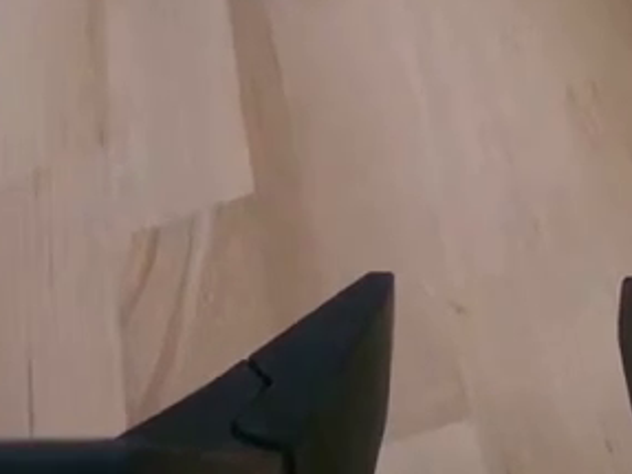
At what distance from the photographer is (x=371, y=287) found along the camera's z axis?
101 millimetres

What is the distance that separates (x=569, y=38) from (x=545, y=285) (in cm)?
7.4

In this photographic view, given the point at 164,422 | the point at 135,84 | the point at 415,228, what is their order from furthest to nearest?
the point at 135,84, the point at 415,228, the point at 164,422

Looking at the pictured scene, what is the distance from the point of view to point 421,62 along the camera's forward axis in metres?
0.211

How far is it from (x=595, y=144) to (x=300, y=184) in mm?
85

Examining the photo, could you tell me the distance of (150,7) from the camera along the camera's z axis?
25.8 centimetres

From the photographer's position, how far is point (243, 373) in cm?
7.6

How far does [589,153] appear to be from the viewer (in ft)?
0.598

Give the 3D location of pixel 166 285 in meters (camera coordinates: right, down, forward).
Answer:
(-0.041, 0.013, 0.219)

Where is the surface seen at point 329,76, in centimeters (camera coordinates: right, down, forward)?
(0.5, -5.0, 22.2)

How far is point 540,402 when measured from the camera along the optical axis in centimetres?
16.9

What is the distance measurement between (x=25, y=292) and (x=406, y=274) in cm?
11.9

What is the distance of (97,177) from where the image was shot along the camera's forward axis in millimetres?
242

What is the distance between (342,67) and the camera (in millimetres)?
221

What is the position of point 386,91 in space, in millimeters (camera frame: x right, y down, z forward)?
(21, -44, 212)

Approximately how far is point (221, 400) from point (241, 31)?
189 millimetres

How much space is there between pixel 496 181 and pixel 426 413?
0.063 m

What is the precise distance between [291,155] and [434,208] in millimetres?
48

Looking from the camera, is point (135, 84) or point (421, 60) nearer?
point (421, 60)

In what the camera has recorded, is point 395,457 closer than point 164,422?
No

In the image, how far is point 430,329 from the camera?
0.185m

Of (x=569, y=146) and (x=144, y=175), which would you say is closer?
(x=569, y=146)

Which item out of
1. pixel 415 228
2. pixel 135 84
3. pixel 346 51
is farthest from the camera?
pixel 135 84
